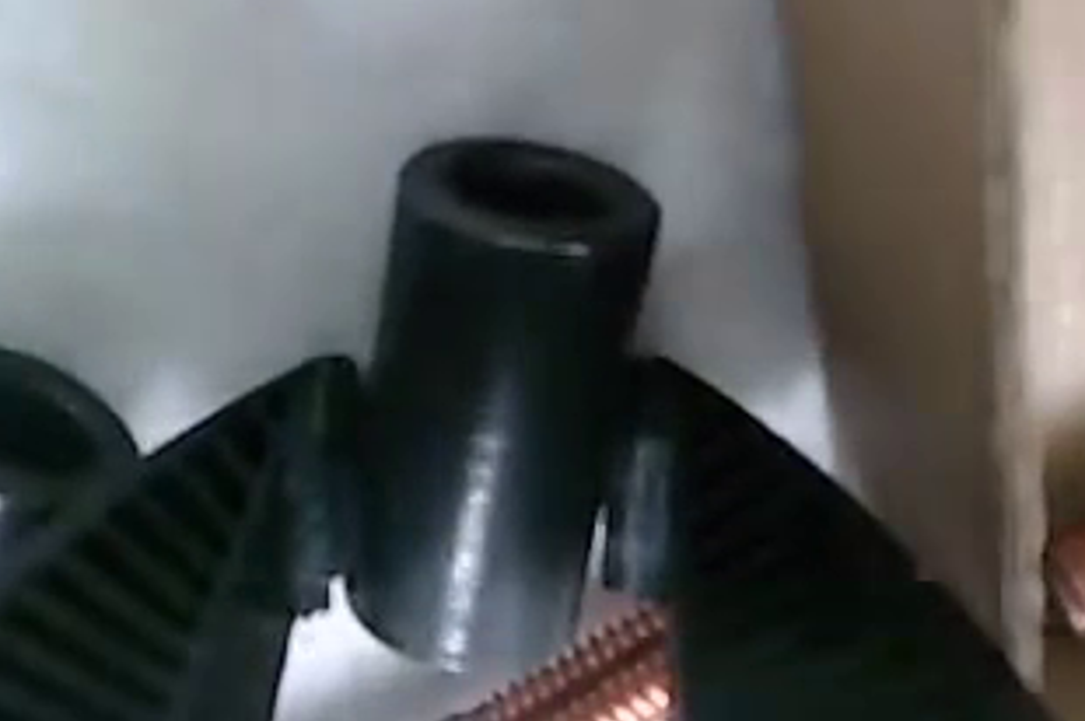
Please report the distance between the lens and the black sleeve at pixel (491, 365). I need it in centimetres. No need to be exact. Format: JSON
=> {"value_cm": 12}
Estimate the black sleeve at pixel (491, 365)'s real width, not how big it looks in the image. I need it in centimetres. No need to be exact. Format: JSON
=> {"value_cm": 2}
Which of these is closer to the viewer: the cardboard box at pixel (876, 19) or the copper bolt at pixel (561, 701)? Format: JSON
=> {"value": "cardboard box"}
